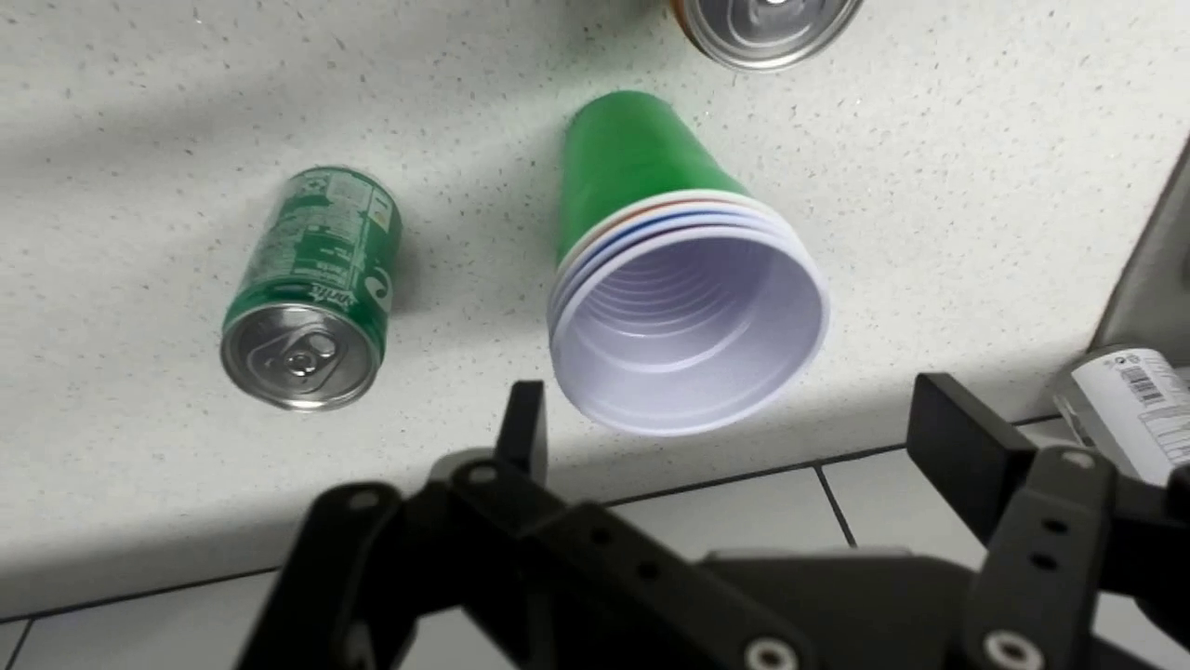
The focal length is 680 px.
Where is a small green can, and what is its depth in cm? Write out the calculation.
Location: (308, 313)
Edges: (251, 260), (388, 319)
Size in the image = √((388 - 251)² + (319 - 260)²) = 149 px
Physical size ≈ 5.5 cm
Distance from the camera = focal length × physical size / size in the image = 680 × 5.5 / 149 = 25.1 cm
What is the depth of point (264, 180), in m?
0.318
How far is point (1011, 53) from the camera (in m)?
0.314
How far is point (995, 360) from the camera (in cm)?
46.1
